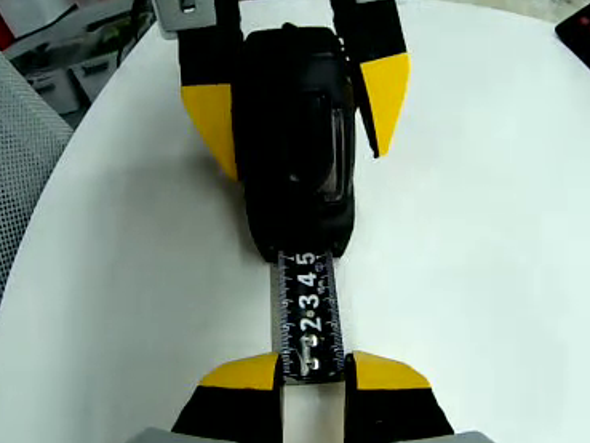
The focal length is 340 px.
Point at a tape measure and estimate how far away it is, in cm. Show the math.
Location: (309, 314)
Endpoints: (280, 319), (338, 316)
Span in pixels = √((338 - 280)² + (319 - 316)²) = 58 px
Physical span ≈ 2.3 cm
Distance = focal length · physical span / span in pixels = 340 · 2.3 / 58 = 13.5 cm
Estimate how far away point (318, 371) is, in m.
0.112
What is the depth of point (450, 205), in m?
0.179
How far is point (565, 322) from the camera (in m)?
0.127
